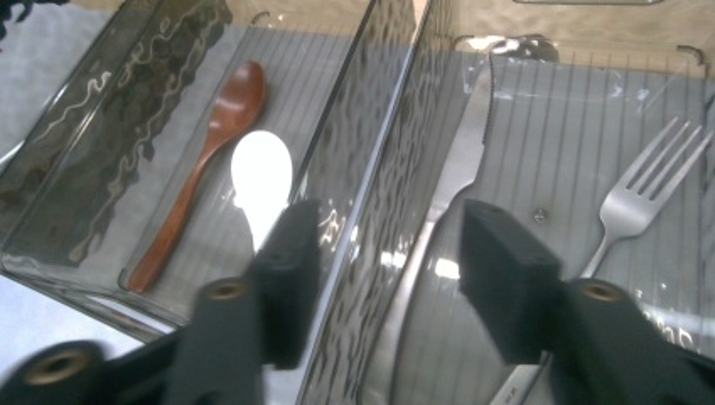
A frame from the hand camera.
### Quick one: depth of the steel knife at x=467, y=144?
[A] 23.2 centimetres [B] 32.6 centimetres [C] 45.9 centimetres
[A]

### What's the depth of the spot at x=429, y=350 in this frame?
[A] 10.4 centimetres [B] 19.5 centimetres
[B]

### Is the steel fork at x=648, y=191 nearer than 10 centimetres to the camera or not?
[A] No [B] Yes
[A]

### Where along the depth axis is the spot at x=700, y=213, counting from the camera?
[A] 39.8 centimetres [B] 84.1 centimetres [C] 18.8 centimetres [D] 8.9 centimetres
[C]

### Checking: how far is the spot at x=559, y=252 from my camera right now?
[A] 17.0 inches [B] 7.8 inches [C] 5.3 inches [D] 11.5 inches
[B]

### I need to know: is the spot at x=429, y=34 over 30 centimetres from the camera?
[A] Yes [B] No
[B]

